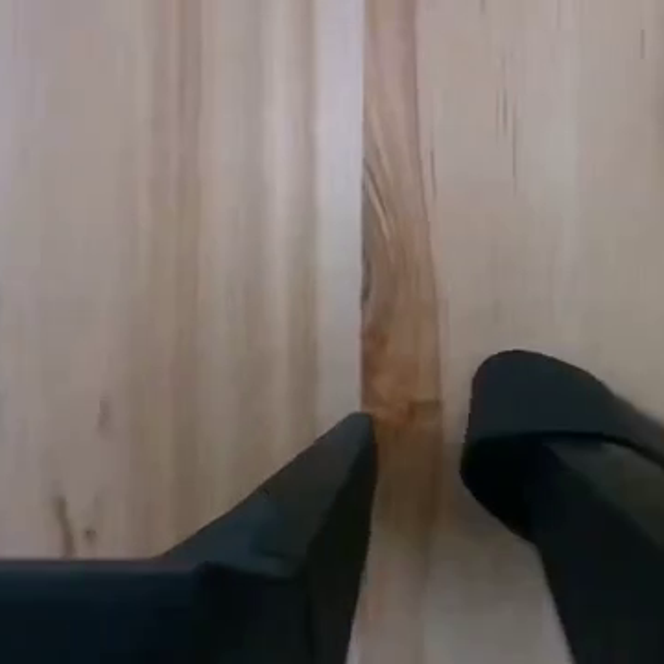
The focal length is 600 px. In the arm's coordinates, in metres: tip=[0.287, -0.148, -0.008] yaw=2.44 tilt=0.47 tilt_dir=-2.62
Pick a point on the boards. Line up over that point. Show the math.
Boards: pixel (414, 460)
Going straight down, the gripper lands at: (453, 441)
Error right in the image ~ -0.006 m
Error up in the image ~ -0.004 m
Image right, in the arm's axes = (cos(yaw), sin(yaw)) = (cos(2.44), sin(2.44)) = (-0.764, 0.645)
Image up, in the arm's axes = (-sin(yaw), cos(yaw)) = (-0.645, -0.764)
Move = error right * image right + error up * image up = -0.006 * (-0.764, 0.645) + (-0.004) * (-0.645, -0.764) = (0.007, -0.001) m
New position = tip + move = (0.287, -0.148) + (0.007, -0.001) = (0.294, -0.149) m
Distance to move = sqrt(0.007**2 + (-0.001)**2) = 0.007 m
Lined up before the move (within 0.02 m)? 0.007 < 0.02, so yes
